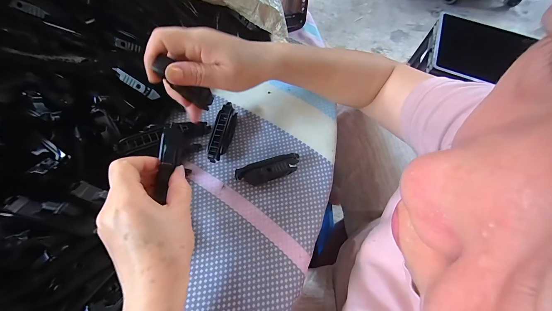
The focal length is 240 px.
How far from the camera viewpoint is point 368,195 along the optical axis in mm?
456

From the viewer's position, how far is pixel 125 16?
0.310 m

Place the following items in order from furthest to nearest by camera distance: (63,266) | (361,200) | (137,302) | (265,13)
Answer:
(361,200) → (265,13) → (63,266) → (137,302)

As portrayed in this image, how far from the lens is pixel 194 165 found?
0.298 meters

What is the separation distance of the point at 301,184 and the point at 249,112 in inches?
4.96

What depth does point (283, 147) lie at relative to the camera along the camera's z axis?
0.317 meters

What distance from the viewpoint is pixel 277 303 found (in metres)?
0.241

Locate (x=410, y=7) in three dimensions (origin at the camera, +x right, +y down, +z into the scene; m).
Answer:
(1.040, -1.146, 1.828)

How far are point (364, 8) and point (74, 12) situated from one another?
1.972 meters

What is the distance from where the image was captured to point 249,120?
1.083 ft

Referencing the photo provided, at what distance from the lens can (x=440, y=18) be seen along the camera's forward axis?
1218 mm

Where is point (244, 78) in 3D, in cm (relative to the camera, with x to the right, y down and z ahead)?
(-3.0, -7.4, 22.9)

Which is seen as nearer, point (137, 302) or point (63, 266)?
point (137, 302)

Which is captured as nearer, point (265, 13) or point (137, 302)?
point (137, 302)

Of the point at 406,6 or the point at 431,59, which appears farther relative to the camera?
the point at 406,6

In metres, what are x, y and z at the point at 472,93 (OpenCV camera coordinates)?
(0.206, -0.065, 0.247)

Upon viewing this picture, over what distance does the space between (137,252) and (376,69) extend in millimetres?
341

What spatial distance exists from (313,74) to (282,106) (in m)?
0.078

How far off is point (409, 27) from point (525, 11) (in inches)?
41.40

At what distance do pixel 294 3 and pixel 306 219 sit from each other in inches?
13.20

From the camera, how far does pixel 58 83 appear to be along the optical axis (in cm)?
26.3

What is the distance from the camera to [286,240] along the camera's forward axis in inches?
10.59

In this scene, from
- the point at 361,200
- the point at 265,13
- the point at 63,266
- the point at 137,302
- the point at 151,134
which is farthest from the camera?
the point at 361,200
